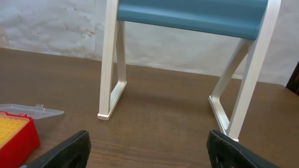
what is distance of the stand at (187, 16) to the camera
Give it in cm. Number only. 27.5
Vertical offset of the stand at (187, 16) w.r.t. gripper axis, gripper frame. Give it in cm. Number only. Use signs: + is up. 5.5
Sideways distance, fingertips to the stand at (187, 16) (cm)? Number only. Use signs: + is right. 6.5
